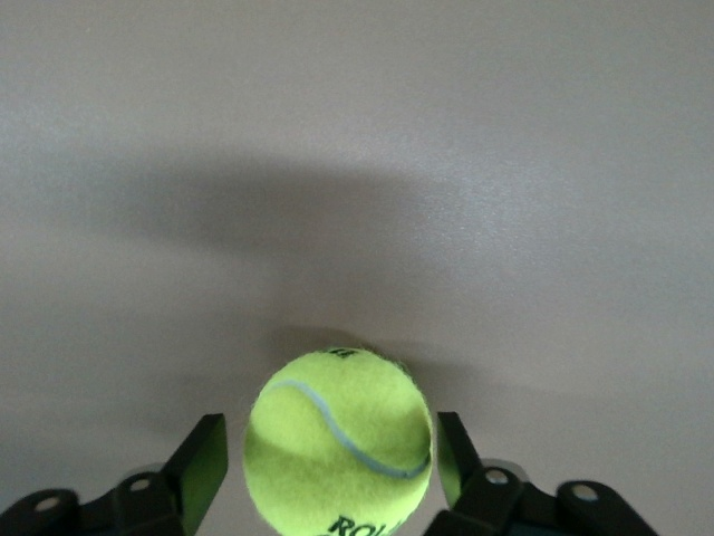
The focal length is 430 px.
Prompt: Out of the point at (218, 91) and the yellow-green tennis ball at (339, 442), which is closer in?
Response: the yellow-green tennis ball at (339, 442)

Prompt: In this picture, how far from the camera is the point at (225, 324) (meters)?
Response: 0.182 m

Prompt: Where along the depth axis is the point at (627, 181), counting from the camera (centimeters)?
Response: 17.1 cm

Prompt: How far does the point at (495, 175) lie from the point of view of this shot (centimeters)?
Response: 17.2 cm

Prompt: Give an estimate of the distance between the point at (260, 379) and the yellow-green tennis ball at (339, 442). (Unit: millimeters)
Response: 65 mm

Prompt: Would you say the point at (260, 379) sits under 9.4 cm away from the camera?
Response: no

